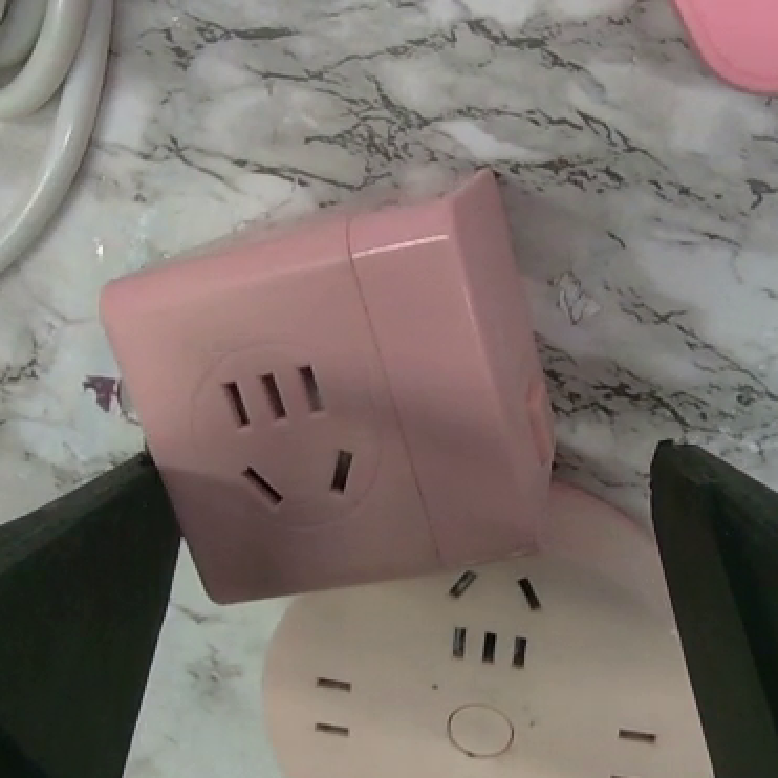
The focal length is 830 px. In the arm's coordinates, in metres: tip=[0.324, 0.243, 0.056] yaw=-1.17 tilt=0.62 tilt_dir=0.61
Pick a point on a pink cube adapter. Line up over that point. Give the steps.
Pink cube adapter: pixel (334, 374)
Where the gripper would land: (422, 465)
Gap right in the image ≈ -0.009 m
Gap up in the image ≈ 0.023 m
Image right, in the arm's axes = (cos(yaw), sin(yaw)) = (cos(-1.17), sin(-1.17)) = (0.390, -0.921)
Image up, in the arm's axes = (-sin(yaw), cos(yaw)) = (0.921, 0.390)
Move = gap right * image right + gap up * image up = -0.009 * (0.390, -0.921) + 0.023 * (0.921, 0.390) = (0.018, 0.017) m
Target = tip + move = (0.324, 0.243) + (0.018, 0.017) = (0.342, 0.260) m
Length of the move = sqrt(0.018^2 + 0.017^2) = 0.025 m
Lined up to begin with (within 0.02 m)? 0.025 >= 0.02, so no
